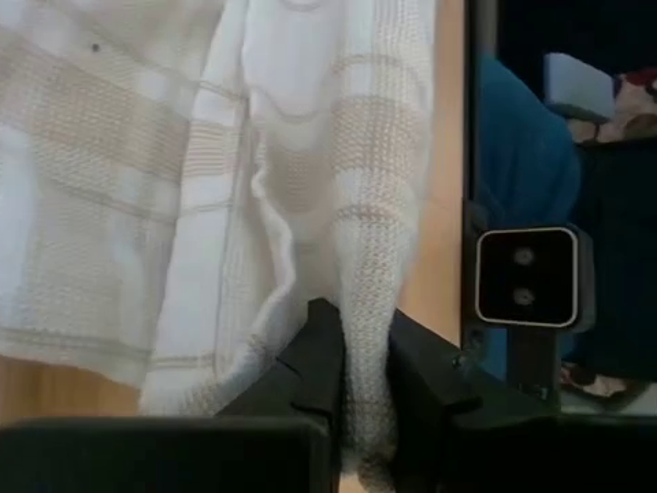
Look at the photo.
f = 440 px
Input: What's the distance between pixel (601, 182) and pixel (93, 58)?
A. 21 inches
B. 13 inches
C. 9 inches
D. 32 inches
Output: D.
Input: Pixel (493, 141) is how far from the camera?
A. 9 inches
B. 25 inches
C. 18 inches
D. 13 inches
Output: B.
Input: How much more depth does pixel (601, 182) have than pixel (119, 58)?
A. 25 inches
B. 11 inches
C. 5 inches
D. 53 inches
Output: A.
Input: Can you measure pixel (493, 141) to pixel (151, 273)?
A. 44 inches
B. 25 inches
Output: B.
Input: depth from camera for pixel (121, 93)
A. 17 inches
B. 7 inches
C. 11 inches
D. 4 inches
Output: D.
